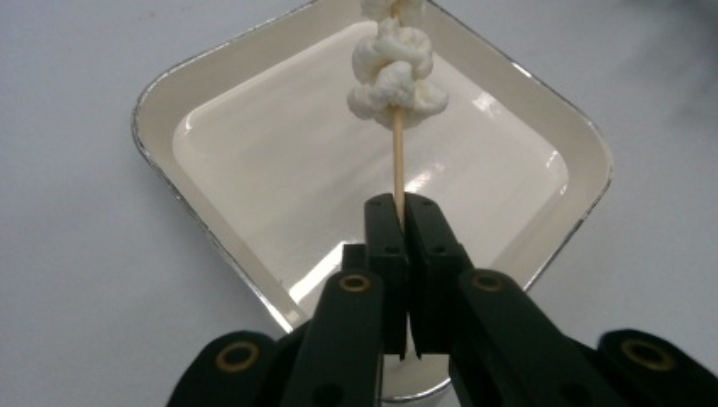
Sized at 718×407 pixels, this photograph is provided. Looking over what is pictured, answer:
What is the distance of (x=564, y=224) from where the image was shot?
14.1 cm

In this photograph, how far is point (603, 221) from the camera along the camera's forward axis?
0.16 m

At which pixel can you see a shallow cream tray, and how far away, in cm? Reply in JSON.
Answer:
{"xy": [160, 105], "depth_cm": 14.2}

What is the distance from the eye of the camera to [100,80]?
0.16 m

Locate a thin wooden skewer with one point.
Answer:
[398,160]

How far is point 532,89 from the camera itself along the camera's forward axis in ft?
0.55

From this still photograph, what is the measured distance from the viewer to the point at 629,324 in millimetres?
139

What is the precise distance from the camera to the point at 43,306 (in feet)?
0.39

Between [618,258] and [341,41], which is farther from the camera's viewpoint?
[341,41]

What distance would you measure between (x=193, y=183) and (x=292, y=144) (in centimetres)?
4.2

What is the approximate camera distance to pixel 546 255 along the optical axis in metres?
0.13

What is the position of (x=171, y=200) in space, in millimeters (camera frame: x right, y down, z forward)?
(-71, -1, 139)

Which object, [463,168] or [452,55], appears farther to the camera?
[452,55]

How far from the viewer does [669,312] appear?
0.470ft

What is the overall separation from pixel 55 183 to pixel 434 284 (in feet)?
0.47

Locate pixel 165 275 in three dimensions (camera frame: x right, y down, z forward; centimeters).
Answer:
(-6.7, 2.5, 12.6)

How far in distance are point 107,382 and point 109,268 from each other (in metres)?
0.04

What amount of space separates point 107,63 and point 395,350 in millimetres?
177
